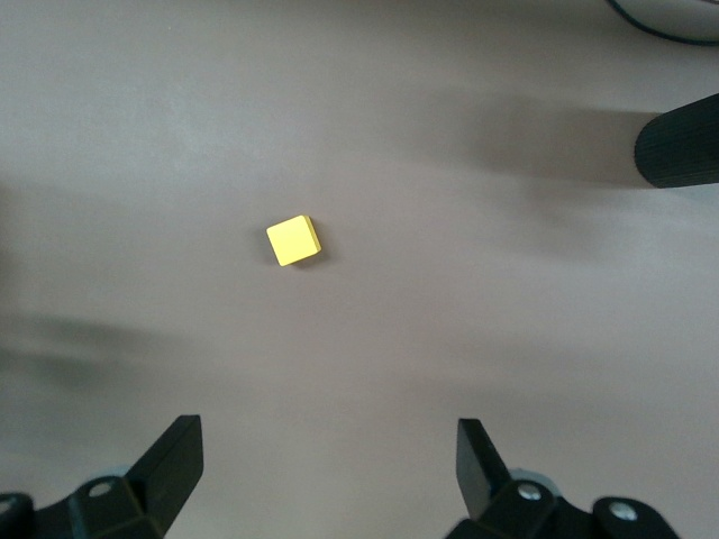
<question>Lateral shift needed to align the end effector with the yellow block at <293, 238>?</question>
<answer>Something like 2.7 inches left.</answer>
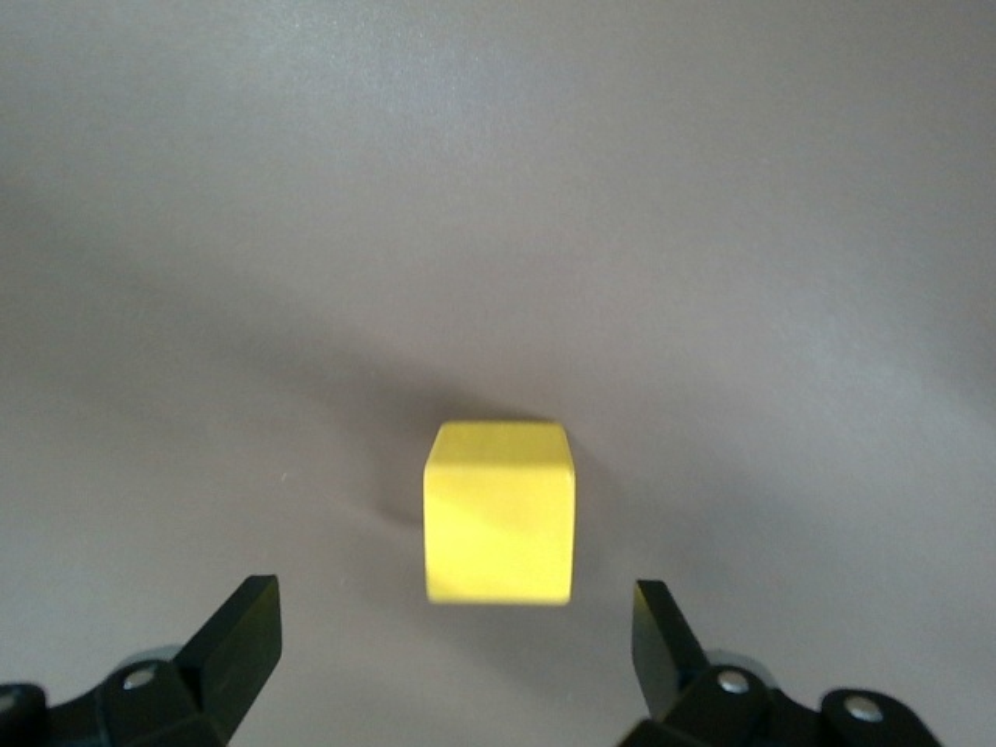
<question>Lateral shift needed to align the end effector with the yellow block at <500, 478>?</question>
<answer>Something like 0.4 inches right.</answer>
